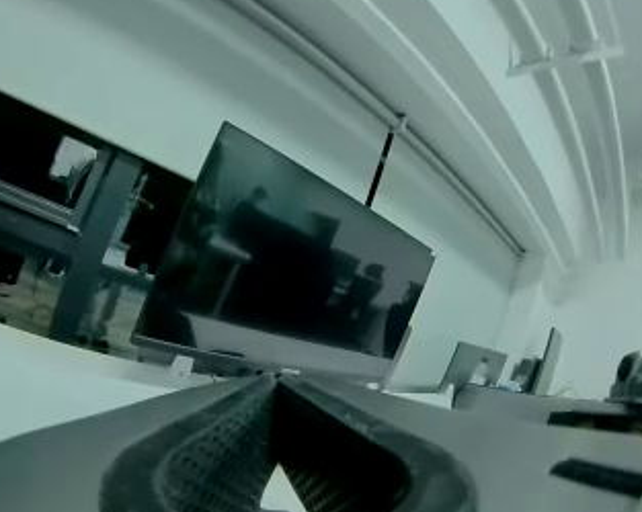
### How far are pixel (323,111) and pixel (474,142) from each other (mm)?
709 mm

### Camera distance of pixel (216,175) (mm)?
413 mm

### Guess how far pixel (134,242) is from the lens. (in mm)
745 mm

### Guess how far pixel (323,111) is from the lens. (in mm)
994 mm

